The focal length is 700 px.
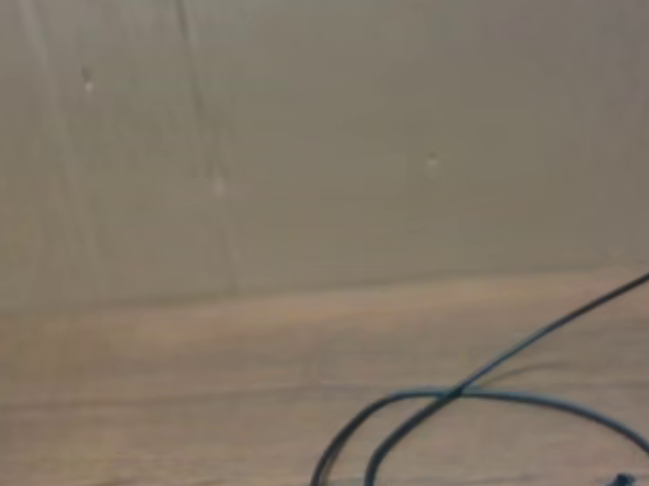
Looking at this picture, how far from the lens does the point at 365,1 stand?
57.1cm

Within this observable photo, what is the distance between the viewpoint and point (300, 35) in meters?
0.58

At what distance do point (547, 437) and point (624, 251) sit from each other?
0.25 m

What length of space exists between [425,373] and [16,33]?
0.46 meters

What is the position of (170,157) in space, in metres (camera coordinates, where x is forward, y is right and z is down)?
(0.636, -0.143, -0.079)

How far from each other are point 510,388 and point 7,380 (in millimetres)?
427

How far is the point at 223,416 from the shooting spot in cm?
50.7

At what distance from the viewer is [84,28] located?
596mm

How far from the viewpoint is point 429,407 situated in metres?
0.48

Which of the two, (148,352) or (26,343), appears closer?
(148,352)

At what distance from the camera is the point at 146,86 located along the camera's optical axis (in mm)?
611

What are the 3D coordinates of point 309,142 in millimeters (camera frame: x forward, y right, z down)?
(620, -15, -87)

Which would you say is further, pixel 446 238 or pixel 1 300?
pixel 1 300

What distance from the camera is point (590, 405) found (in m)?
0.47

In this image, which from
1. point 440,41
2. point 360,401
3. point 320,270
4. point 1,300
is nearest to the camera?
point 360,401

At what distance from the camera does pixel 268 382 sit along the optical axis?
1.775ft

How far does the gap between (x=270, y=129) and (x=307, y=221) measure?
0.09 metres
